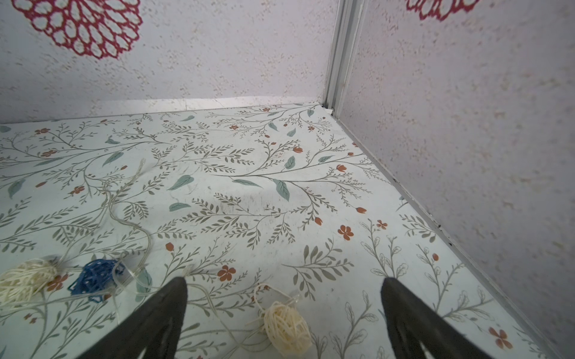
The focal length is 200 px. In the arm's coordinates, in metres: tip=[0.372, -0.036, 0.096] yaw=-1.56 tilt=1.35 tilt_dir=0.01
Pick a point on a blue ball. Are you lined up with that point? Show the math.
Blue ball: at (93, 278)
Spot straight below the gripper: (283, 333)
Gap right in the picture: about -0.147 m
Gap up in the picture: about 0.030 m
Picture right, in the arm's axes = (cos(yaw), sin(yaw)) = (cos(-1.56), sin(-1.56)) = (0.011, -1.000)
Picture up, in the arm's axes = (-sin(yaw), cos(yaw)) = (1.000, 0.011)
Move = gap right * picture right + gap up * picture up = -0.147 * (0.011, -1.000) + 0.030 * (1.000, 0.011) = (0.028, 0.147) m
Goal = tip + move = (0.372, -0.036) + (0.028, 0.147) = (0.400, 0.111) m
Distance to move = sqrt(0.028^2 + 0.147^2) = 0.150 m
Lined up (within 0.02 m)? 0.150 >= 0.02, so no
